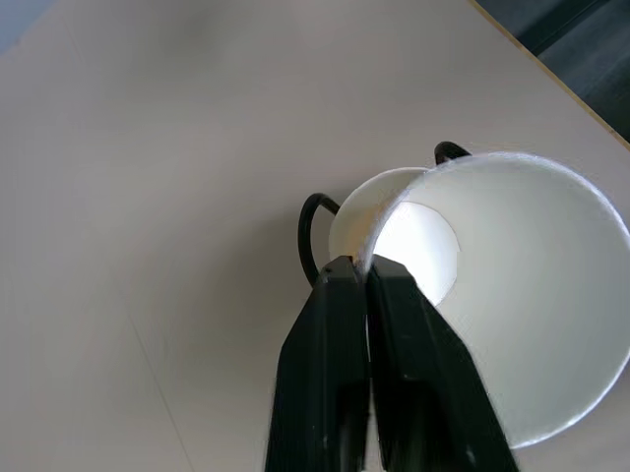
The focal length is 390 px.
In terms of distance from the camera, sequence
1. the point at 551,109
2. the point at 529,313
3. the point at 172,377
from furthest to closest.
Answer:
1. the point at 172,377
2. the point at 551,109
3. the point at 529,313

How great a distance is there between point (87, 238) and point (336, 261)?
37.2 cm

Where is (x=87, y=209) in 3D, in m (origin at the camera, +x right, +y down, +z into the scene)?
(-0.231, -0.029, 0.389)

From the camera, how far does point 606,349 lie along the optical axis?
100 mm

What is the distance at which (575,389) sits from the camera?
3.97 inches

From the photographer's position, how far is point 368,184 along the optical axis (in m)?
0.191

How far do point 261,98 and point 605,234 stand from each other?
11.73 inches

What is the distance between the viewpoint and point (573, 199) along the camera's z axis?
3.96 inches

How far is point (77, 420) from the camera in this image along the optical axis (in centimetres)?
35.2

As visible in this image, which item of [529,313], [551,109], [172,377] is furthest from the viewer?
[172,377]

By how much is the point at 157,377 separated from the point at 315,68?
0.299 metres

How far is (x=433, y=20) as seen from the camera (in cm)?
30.8

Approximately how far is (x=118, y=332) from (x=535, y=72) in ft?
1.332

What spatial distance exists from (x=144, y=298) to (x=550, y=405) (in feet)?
1.079

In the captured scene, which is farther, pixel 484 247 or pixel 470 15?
pixel 470 15

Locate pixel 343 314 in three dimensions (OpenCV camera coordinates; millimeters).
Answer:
(5, 14, 70)

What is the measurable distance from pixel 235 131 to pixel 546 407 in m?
0.310

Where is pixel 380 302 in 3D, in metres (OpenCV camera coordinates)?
(0.012, 0.012, 0.072)

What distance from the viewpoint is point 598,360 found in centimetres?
10.1

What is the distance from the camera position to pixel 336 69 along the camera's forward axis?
12.75 inches

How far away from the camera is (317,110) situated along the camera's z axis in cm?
32.3

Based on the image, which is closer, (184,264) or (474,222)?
(474,222)

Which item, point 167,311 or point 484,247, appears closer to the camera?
point 484,247
